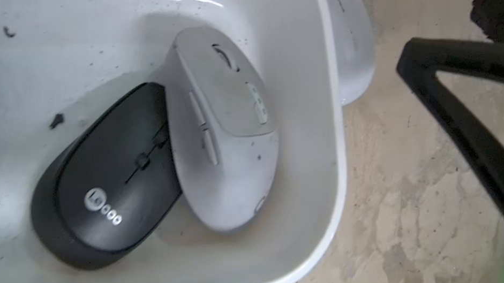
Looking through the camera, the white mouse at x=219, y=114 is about 170 mm away.
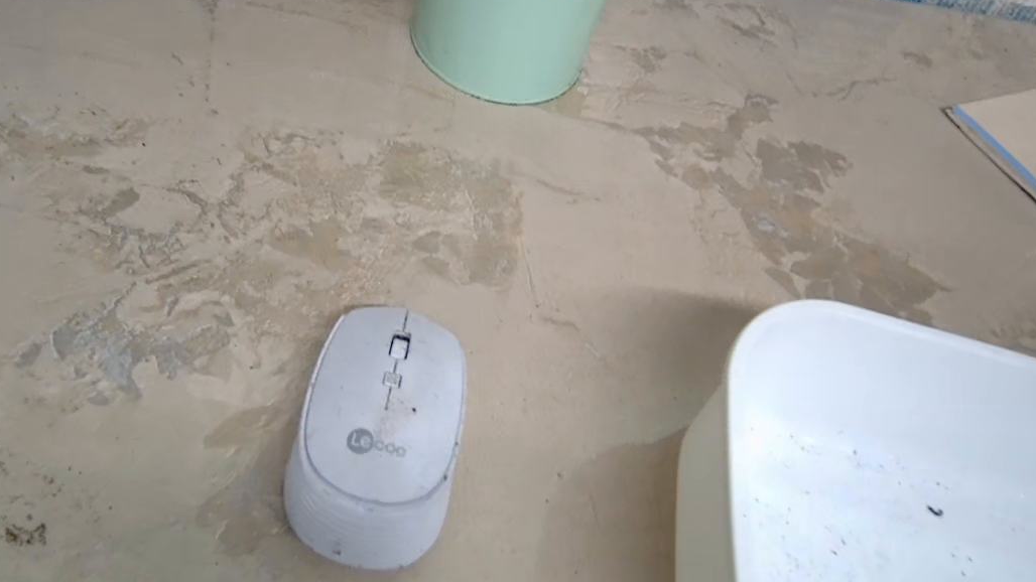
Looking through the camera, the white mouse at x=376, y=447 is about 224 mm away.
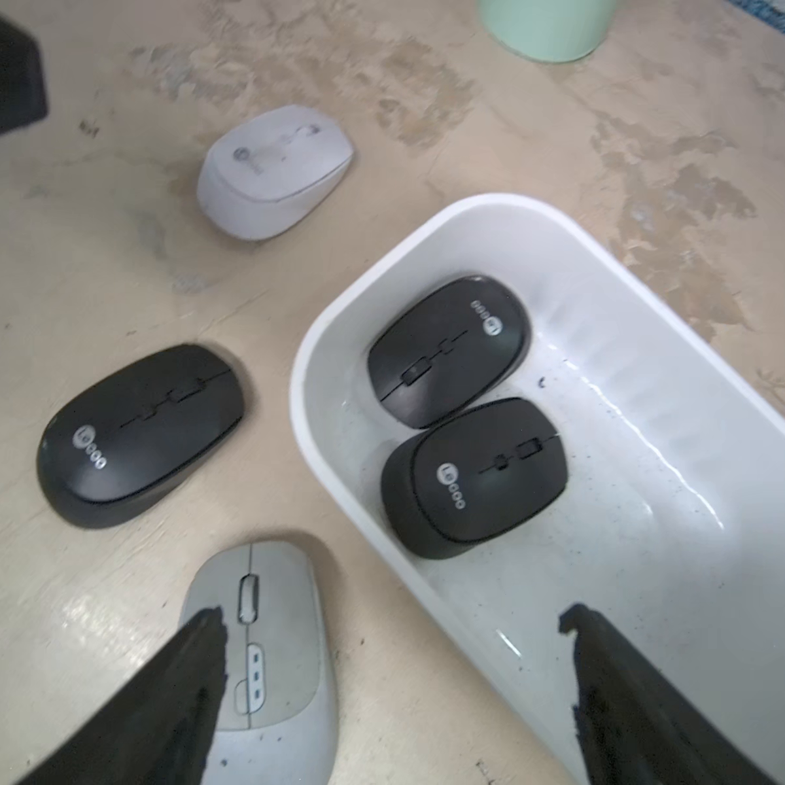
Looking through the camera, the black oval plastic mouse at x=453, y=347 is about 233 mm away.
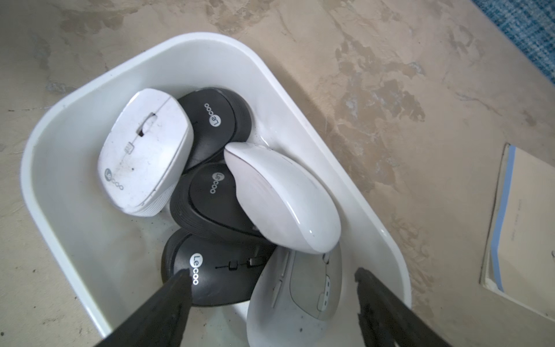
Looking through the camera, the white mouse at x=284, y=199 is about 124 mm away.
